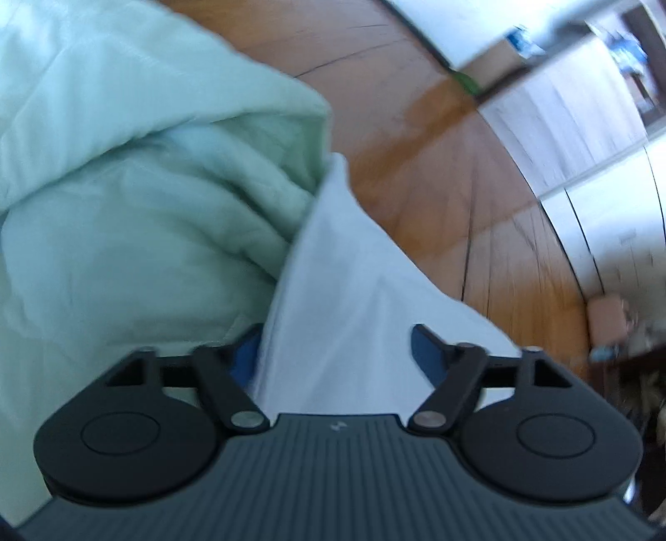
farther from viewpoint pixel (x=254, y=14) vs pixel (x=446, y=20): pixel (x=446, y=20)
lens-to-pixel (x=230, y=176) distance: 16.7 centimeters
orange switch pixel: not in this picture
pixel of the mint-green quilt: (x=137, y=207)
